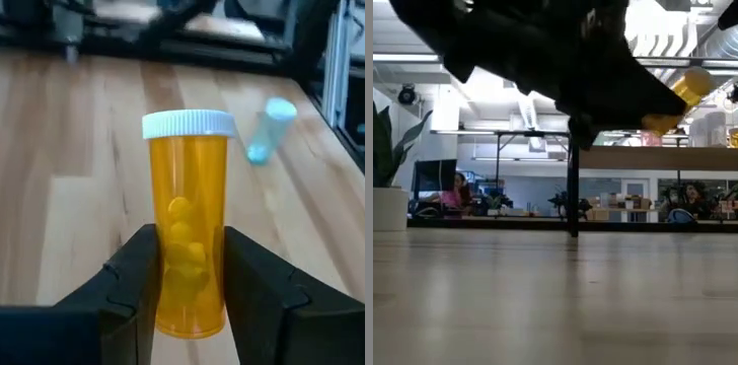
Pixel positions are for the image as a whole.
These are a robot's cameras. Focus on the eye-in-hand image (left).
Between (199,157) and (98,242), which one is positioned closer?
(199,157)

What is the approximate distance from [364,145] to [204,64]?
1.087ft

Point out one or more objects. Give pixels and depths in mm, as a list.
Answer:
- orange medicine bottle [186, 212]: 89 mm
- white cap [186, 124]: 86 mm

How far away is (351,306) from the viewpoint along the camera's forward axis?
0.200 feet

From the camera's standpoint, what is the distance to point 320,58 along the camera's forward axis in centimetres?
44.6

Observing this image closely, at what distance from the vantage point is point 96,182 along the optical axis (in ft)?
0.857

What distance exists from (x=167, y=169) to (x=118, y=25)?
376mm

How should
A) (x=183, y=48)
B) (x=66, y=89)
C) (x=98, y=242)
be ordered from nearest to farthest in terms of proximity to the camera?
(x=98, y=242) → (x=66, y=89) → (x=183, y=48)

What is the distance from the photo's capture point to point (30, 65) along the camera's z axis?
1.150 feet

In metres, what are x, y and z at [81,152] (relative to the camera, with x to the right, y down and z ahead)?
(-0.087, -0.026, 0.279)

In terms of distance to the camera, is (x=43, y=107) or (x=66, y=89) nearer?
(x=43, y=107)

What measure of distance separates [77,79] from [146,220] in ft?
0.640

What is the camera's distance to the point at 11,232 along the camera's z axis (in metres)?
0.214

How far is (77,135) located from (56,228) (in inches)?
4.01

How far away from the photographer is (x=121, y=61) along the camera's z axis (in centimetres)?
40.1

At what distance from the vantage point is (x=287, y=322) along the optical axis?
0.204 ft

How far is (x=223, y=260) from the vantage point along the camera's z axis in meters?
0.095

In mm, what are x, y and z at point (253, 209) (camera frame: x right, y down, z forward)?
(60, 23, 283)
